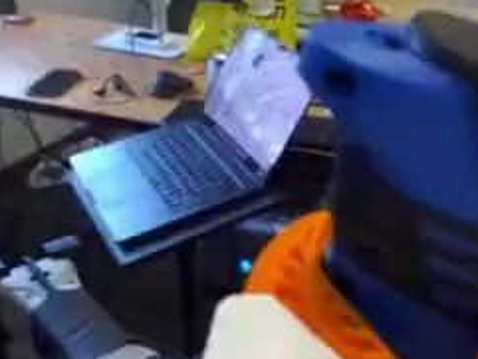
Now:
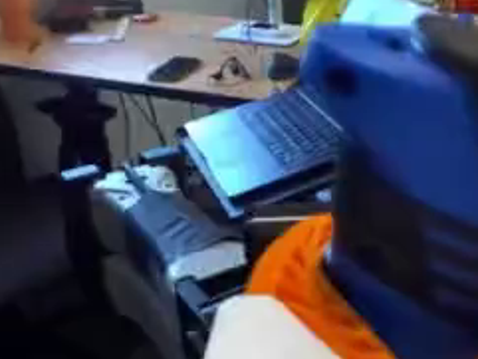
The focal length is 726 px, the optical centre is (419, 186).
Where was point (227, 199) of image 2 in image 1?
[116, 244]
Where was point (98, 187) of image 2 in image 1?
[4, 283]
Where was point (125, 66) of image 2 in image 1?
[0, 77]
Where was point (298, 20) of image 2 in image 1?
[185, 30]
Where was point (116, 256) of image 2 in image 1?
[19, 342]
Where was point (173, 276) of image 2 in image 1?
out of view
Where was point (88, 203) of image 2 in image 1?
out of view
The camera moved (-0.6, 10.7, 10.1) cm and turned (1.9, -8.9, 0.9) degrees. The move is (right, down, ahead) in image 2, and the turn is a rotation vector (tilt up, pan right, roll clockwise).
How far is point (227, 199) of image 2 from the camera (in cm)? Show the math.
In image 1: (116, 244)
Lens distortion: small
With the camera's turn undone = (116, 244) rotated by (-1.9, 8.9, -0.9) degrees = (242, 269)
Shift in y = 269 - 199 = 70 px
Pixels from centre = 269 - 186 = 83 px
Depth = (focal length * move down - pixels from centre * move ahead) / shift = (726 * 10.7 - 83 * 10.1) / 70 = (7768.2 - 838.3) / 70 = 6929.9 / 70 = 99.0 cm
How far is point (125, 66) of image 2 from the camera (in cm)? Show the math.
In image 1: (0, 77)
Lens distortion: small
With the camera's turn undone = (0, 77) rotated by (-1.9, 8.9, -0.9) degrees = (139, 114)
Shift in y = 114 - 66 = 48 px
Pixels from centre = 114 - 186 = -72 px
Depth = (focal length * move down - pixels from centre * move ahead) / shift = (726 * 10.7 - (-72) * 10.1) / 48 = (7768.2 - (-727.2)) / 48 = 8495.4 / 48 = 177.0 cm
